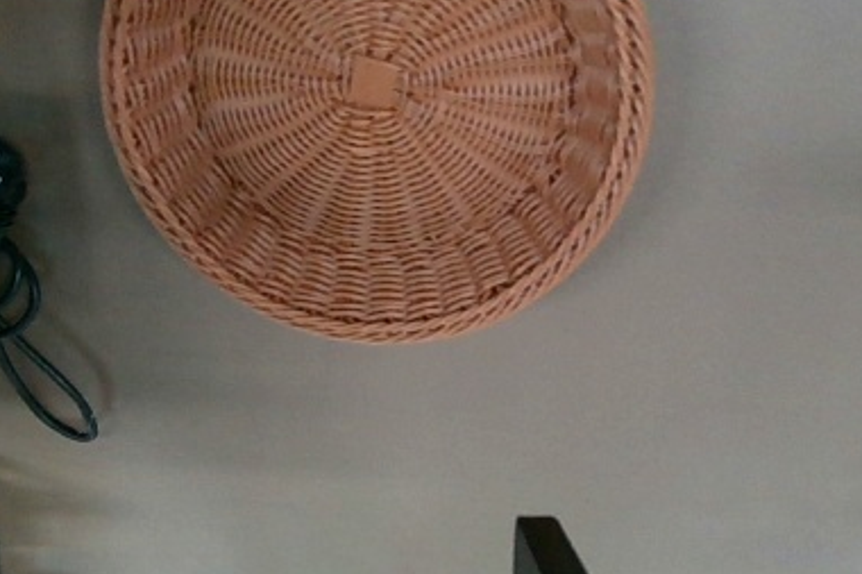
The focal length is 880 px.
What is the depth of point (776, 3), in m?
0.47
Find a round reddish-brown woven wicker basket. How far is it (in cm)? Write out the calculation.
Location: (375, 44)
Opposite edges: (103, 69), (649, 69)
Apparent span = 649 - 103 = 546 px
Actual span ~ 28.5 cm
Distance from the camera = focal length * actual span / apparent span = 880 * 28.5 / 546 = 45.9 cm
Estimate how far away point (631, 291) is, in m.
0.55
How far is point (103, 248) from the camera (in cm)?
58.1
